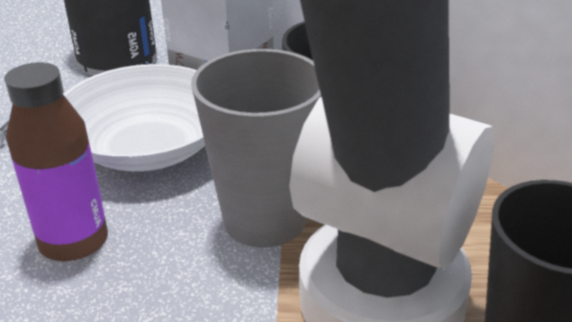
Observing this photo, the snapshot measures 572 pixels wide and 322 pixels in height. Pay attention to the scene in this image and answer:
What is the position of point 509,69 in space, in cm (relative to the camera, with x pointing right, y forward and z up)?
(15.2, 48.3, 6.3)

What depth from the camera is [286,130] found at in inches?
16.37

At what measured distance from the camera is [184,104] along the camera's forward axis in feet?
1.976

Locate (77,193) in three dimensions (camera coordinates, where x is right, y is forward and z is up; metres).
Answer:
(-0.128, 0.447, -0.020)

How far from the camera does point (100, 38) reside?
2.097 feet

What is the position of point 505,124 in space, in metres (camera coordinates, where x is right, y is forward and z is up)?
(0.156, 0.505, 0.026)

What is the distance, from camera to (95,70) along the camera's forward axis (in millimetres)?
660

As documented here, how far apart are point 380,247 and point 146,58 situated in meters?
0.373

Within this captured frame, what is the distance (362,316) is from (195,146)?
0.199m

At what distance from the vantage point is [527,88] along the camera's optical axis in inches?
18.86

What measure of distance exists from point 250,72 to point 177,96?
147 mm

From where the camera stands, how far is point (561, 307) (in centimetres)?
32.6

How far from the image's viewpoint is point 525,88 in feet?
1.575

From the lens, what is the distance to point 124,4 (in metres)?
0.628

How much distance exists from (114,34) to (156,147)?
0.131 m

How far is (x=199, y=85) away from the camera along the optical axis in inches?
17.51
